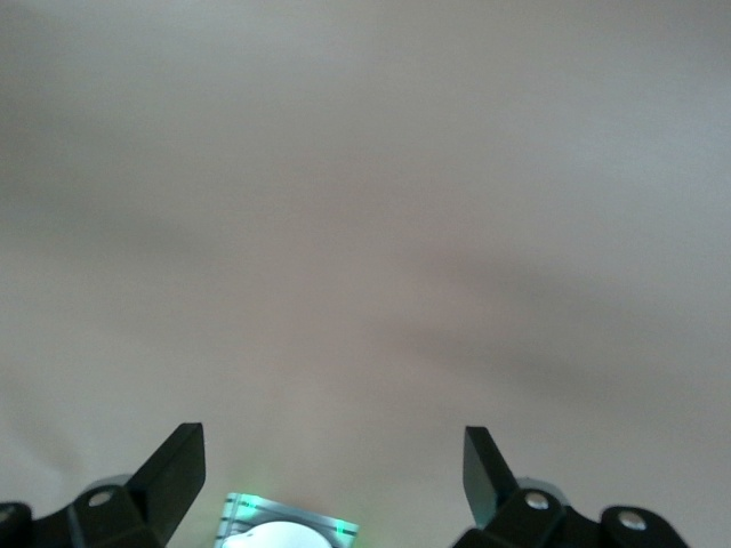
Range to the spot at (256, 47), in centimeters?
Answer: 43.3
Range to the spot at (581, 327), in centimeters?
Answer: 51.5
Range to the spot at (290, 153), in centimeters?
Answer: 46.4
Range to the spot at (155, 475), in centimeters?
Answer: 11.7
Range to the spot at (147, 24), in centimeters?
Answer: 43.0
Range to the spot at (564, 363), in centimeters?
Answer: 53.1
